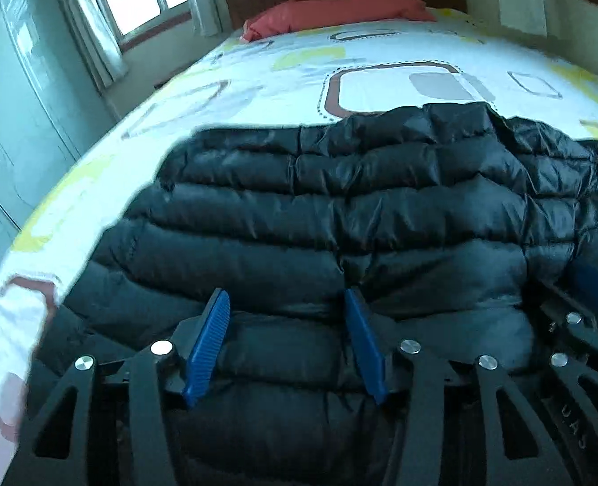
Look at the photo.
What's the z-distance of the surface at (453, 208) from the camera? 11.1 centimetres.
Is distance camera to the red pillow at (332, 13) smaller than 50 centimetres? no
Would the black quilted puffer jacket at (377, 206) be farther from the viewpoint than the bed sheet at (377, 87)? no
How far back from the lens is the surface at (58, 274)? The depth is 22.5 centimetres.
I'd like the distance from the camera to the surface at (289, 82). That's 42.3 centimetres.
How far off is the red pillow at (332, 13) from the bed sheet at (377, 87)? Somewhere around 91.0 centimetres.
